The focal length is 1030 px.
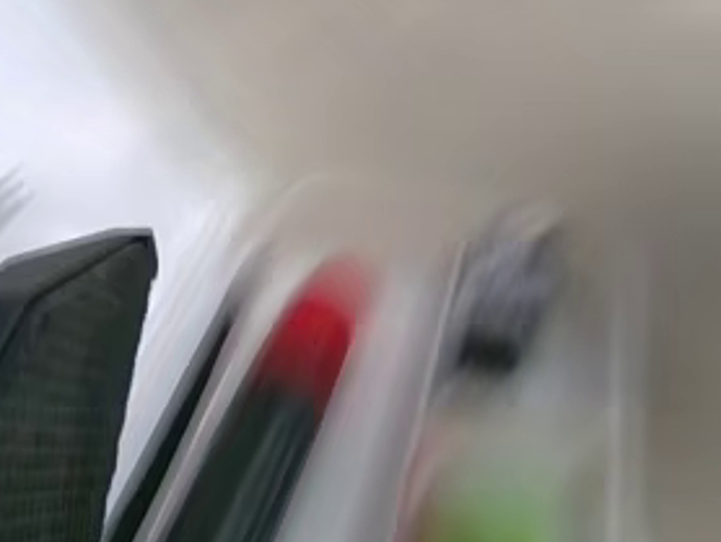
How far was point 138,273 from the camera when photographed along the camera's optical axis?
0.101 m

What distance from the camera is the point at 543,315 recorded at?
0.241 metres

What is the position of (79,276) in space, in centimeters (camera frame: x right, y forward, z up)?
(-2.3, 8.5, 0.0)

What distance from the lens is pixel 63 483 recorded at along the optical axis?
80mm

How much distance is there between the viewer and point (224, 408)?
213mm

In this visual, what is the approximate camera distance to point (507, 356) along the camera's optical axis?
23.3cm

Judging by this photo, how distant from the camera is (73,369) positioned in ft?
0.269

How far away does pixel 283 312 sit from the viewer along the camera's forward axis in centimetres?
23.1

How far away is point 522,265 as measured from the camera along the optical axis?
0.822 ft

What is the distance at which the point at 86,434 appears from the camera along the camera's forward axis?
8.5cm

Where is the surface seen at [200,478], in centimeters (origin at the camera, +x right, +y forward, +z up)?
(-3.0, 20.0, -3.9)

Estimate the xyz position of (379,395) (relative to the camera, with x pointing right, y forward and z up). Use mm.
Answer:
(4, 224, -27)
